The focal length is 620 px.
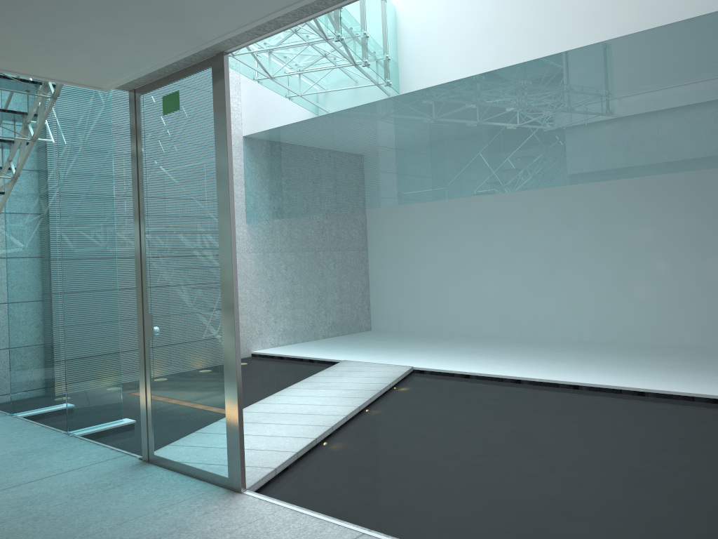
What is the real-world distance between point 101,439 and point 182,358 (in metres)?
1.06

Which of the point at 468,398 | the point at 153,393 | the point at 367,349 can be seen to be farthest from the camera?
the point at 367,349

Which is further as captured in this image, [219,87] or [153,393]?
[153,393]

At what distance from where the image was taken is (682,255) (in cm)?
654

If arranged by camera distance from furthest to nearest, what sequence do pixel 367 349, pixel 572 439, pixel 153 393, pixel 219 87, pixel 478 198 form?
1. pixel 478 198
2. pixel 367 349
3. pixel 572 439
4. pixel 153 393
5. pixel 219 87

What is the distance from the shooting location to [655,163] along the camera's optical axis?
14.9 feet

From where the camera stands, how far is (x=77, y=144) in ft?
12.8

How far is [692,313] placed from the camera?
6.48 meters

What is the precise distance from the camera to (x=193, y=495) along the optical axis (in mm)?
2848

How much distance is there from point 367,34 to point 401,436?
323 centimetres

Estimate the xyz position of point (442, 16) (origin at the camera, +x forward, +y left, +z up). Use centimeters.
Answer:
(574, -77, 214)

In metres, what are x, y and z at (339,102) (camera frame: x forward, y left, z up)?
(6.60, 0.20, 1.54)

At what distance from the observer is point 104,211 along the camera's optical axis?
12.1 ft

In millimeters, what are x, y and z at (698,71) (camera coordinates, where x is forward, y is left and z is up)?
(4361, -2384, 1234)

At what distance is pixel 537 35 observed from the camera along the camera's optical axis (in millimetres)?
5137

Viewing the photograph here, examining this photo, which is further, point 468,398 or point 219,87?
point 468,398

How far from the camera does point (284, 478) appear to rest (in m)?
3.20

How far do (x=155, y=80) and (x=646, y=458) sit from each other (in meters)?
3.26

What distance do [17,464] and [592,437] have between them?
129 inches

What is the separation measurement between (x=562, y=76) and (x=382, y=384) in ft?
9.57

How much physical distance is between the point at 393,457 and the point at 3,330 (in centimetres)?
323

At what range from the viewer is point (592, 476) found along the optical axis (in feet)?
9.94

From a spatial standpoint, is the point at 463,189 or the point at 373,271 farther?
the point at 373,271
